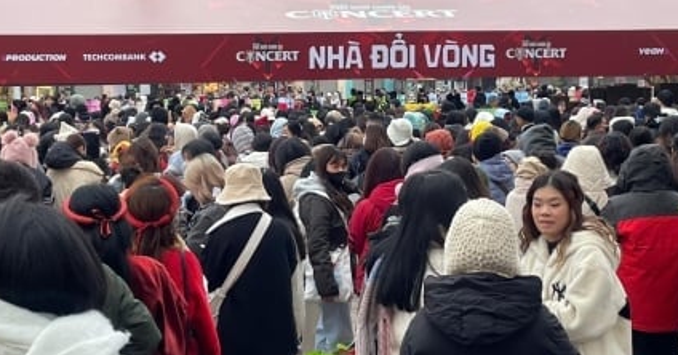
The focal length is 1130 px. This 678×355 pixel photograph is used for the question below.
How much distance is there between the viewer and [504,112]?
1363 centimetres

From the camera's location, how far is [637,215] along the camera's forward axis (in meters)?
5.99

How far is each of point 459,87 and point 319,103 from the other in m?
16.6

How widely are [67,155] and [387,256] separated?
4.29 metres

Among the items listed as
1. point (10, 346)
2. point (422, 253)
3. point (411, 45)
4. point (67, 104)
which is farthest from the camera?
point (67, 104)

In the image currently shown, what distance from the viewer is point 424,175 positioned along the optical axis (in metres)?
4.50

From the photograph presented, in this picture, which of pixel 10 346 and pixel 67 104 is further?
pixel 67 104

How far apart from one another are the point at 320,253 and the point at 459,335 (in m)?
3.57

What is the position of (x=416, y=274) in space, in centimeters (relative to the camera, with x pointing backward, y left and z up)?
(-423, -29, -36)

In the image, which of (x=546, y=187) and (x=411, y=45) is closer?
(x=546, y=187)

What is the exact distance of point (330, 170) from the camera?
23.1 feet

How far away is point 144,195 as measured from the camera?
4.85m

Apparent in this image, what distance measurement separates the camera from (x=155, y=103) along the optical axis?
1753 centimetres

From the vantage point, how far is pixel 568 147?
30.0ft

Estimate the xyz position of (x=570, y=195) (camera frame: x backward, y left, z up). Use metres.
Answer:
(-4.73, -0.97, -0.08)

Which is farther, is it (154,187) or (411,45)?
(411,45)

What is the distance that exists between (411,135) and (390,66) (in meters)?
1.19

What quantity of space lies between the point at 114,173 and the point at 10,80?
1181 millimetres

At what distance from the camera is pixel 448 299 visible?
10.7 feet

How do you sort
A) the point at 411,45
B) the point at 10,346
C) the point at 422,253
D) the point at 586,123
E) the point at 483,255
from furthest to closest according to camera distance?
the point at 586,123
the point at 411,45
the point at 422,253
the point at 483,255
the point at 10,346

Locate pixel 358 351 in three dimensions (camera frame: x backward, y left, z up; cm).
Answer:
(-441, -8, -68)

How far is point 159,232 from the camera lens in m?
4.79

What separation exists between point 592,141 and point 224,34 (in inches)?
117
